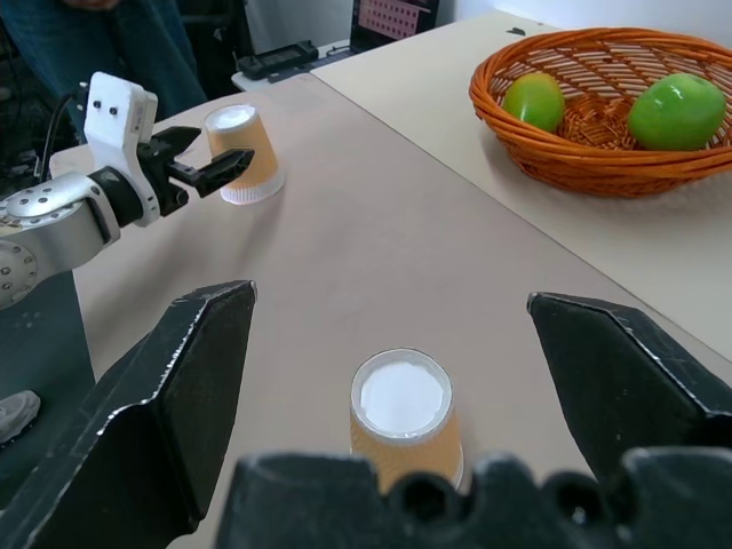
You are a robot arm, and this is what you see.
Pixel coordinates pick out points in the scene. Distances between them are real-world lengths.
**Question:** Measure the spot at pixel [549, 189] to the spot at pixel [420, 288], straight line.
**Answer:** 18 cm

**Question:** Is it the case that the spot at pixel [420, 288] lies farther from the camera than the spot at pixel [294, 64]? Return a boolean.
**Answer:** false

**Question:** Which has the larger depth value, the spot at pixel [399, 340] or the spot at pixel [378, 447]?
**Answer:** the spot at pixel [399, 340]

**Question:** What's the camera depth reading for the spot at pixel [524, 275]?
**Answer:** 37 cm

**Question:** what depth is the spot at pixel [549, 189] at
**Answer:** 45 cm

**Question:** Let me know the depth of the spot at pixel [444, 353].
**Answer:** 33 cm

